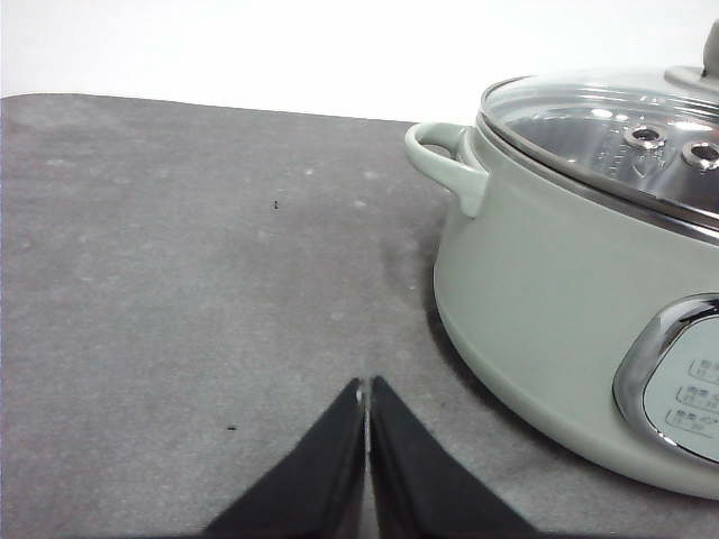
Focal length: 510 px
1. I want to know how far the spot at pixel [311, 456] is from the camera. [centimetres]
About 7.5 centimetres.
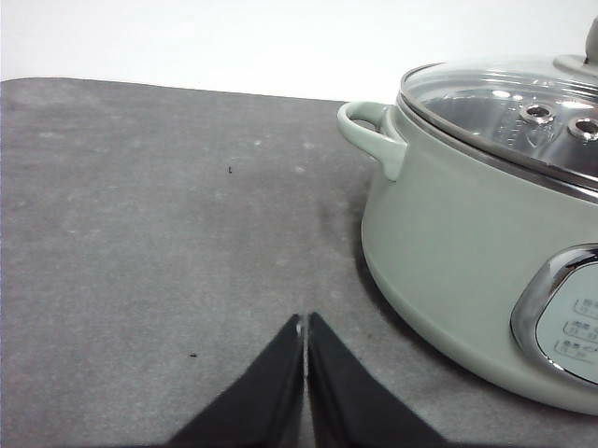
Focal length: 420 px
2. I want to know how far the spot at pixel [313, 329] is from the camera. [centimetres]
About 9.7 centimetres.
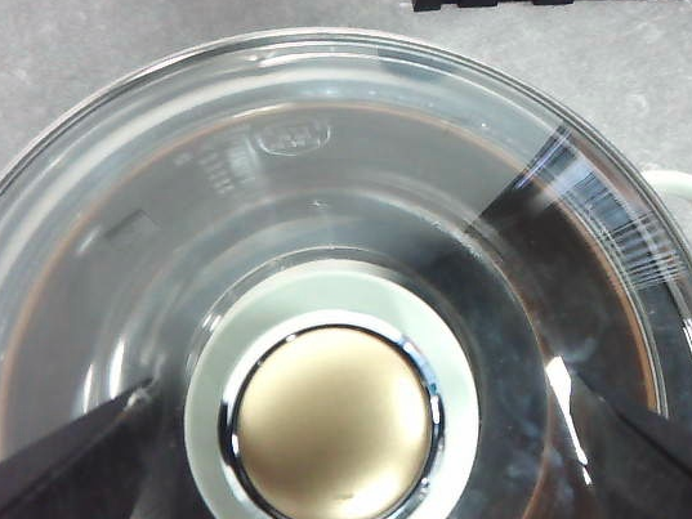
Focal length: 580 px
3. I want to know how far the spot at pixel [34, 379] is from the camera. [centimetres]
About 19.6 centimetres.
